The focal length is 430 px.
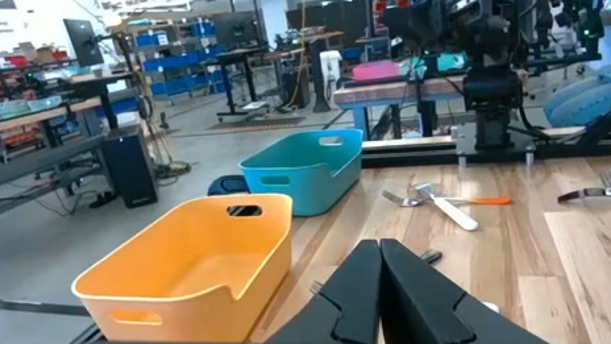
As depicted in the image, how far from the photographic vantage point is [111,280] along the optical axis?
39.9cm

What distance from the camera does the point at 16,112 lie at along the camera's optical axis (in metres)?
3.312

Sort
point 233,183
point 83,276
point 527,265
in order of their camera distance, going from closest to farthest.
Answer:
1. point 83,276
2. point 527,265
3. point 233,183

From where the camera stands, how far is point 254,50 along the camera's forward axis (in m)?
5.286

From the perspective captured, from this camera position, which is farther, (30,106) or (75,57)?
(75,57)

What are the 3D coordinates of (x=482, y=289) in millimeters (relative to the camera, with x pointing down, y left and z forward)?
(110, -167, 385)

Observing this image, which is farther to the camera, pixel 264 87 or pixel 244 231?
pixel 264 87

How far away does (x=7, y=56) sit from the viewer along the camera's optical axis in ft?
13.525

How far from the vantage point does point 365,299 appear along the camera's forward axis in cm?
7.0

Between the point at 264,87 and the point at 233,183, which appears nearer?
the point at 233,183

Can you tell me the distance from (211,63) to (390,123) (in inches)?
137.87

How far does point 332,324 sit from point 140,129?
151.24 inches

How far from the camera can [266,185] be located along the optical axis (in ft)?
1.929

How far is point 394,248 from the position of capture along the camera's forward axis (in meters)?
0.097

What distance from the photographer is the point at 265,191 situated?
1.953 feet

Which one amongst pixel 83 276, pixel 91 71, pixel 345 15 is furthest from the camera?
pixel 345 15

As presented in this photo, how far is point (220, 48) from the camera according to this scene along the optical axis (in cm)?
536.6

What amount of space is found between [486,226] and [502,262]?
8.4cm

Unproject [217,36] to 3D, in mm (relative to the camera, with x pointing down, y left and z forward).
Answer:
(-1605, 1024, 5215)

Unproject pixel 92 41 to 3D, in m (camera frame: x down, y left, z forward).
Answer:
(-1.290, 2.095, 4.452)

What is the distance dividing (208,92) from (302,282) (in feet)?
19.652

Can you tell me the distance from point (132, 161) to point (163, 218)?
3.338 meters

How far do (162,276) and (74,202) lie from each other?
13.096ft
